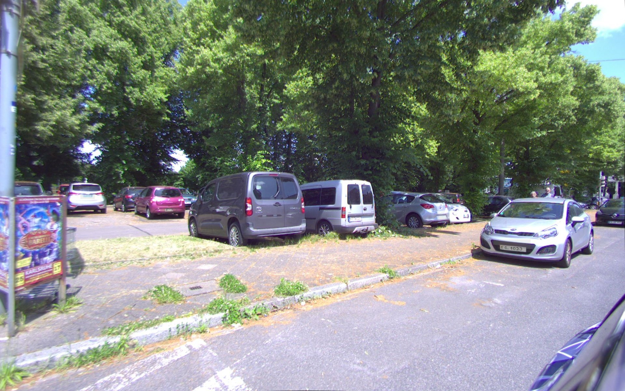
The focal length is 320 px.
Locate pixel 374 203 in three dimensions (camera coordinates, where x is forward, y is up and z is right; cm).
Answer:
(972, -34, 199)

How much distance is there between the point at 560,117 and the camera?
63.8 feet

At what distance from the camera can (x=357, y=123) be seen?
10628 millimetres

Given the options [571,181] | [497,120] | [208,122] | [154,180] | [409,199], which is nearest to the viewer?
[409,199]

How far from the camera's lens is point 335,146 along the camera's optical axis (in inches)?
435

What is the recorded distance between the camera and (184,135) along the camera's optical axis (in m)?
39.3

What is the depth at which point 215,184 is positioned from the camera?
8667 millimetres

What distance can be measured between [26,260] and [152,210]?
924 cm

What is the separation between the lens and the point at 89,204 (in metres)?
16.5

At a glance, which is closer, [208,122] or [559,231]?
[559,231]

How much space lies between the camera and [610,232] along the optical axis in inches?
520

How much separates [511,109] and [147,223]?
1809 centimetres

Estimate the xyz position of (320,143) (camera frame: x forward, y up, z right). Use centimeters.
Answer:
(1235, 176, 45)

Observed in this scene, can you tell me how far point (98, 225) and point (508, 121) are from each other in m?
20.1

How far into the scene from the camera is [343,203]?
9.22m

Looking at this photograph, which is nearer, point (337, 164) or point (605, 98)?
point (337, 164)

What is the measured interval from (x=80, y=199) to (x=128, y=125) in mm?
12739

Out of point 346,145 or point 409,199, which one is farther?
point 409,199

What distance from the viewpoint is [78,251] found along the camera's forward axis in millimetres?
6220

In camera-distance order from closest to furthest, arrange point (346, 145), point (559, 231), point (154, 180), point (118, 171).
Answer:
point (559, 231)
point (346, 145)
point (118, 171)
point (154, 180)

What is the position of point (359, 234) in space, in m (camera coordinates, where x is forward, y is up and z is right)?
(9.61, -1.22, 1.52)

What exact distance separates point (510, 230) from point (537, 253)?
0.66m

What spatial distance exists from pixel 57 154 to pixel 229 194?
91.6 ft
